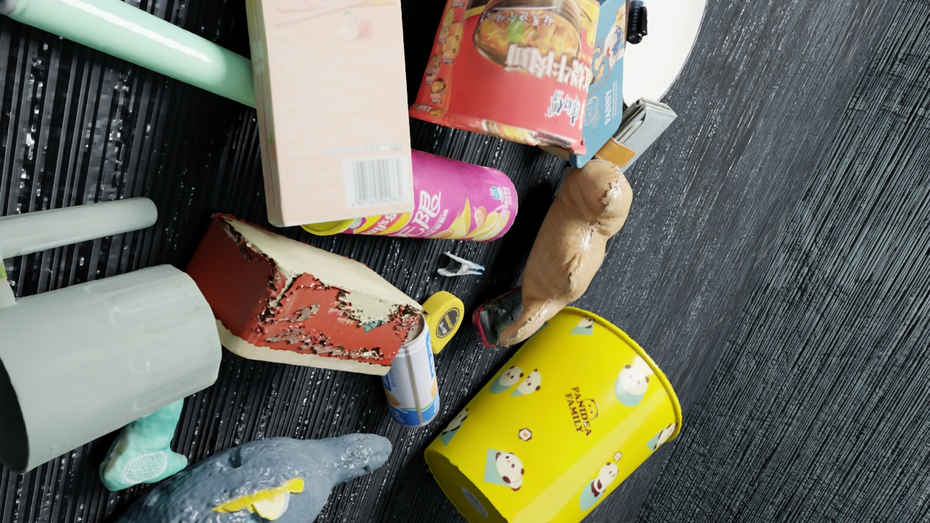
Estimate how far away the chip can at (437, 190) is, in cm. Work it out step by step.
Edges: (301, 226), (504, 234)
True size parallel to the image plane: about 15.9 cm
Size in the image = sqrt((504 - 301)^2 + (234 - 226)^2) = 203 px
Focal length: about 670 px
Depth = focal length * true size / size in the image = 670 * 15.9 / 203 = 52.5 cm
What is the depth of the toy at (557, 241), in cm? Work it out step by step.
Edges: (606, 161), (506, 346)
True size parallel to the image plane: about 23.2 cm
Size in the image = sqrt((606 - 506)^2 + (346 - 161)^2) = 210 px
Depth = focal length * true size / size in the image = 670 * 23.2 / 210 = 74.0 cm
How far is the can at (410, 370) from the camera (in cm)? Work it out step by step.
Edges: (412, 327), (426, 425)
True size parallel to the image plane: about 9.6 cm
Size in the image = sqrt((426 - 412)^2 + (425 - 327)^2) = 99 px
Depth = focal length * true size / size in the image = 670 * 9.6 / 99 = 65.0 cm
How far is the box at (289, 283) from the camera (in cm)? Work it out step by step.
Edges: (187, 265), (403, 345)
True size parallel to the image plane: about 16.1 cm
Size in the image = sqrt((403 - 187)^2 + (345 - 265)^2) = 230 px
Depth = focal length * true size / size in the image = 670 * 16.1 / 230 = 46.9 cm
